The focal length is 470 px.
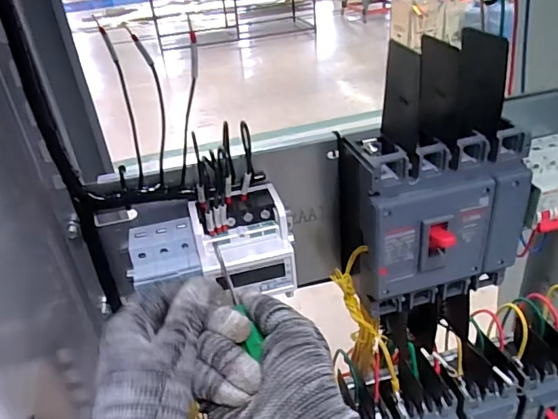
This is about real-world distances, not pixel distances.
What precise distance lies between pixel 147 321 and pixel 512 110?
16.49 inches

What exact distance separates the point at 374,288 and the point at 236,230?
136 millimetres

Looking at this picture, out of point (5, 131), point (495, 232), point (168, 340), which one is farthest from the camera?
point (495, 232)

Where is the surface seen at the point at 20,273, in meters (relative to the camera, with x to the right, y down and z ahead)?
(-0.220, 0.054, 0.395)

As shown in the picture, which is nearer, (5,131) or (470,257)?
(5,131)

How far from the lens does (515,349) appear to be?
0.61 m

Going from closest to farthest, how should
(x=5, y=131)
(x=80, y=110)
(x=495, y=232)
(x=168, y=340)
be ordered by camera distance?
(x=168, y=340)
(x=5, y=131)
(x=495, y=232)
(x=80, y=110)

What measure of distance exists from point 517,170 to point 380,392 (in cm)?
33.1

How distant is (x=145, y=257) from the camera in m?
0.37

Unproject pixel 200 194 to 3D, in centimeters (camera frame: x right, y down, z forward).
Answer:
(-6.5, -1.3, 38.8)

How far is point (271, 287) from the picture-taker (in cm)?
39.0

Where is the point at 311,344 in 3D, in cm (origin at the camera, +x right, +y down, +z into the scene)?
(1.9, 7.9, 27.4)

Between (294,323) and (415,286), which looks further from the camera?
(415,286)

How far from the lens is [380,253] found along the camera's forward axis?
392 millimetres

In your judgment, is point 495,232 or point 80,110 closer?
point 495,232

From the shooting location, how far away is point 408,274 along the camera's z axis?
1.346 feet

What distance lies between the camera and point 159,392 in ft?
0.84

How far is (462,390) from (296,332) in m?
0.41

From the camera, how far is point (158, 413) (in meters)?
0.25

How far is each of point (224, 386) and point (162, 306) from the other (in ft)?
0.24

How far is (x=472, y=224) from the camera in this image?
0.40m

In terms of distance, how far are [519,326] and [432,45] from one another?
41.0 cm

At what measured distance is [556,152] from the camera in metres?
0.43
